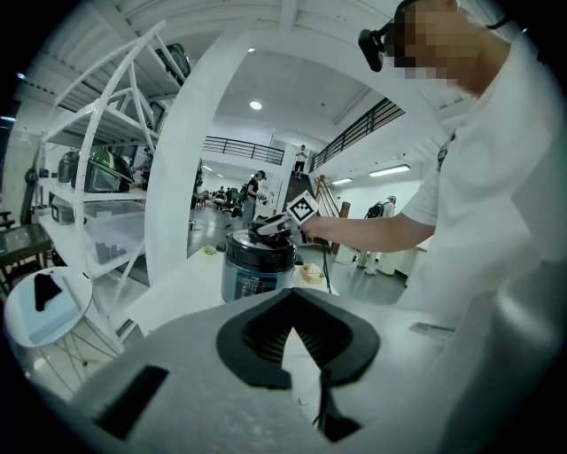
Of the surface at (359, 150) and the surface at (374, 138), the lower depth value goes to the surface at (374, 138).
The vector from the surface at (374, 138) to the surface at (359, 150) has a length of 61 cm.
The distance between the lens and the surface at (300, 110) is 524 cm.
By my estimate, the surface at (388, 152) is 235 cm from the camera.
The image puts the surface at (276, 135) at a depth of 608 cm.
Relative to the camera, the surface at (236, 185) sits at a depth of 687 cm.
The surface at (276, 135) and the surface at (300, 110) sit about 171 cm from each other.
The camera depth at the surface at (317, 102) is 448 cm.
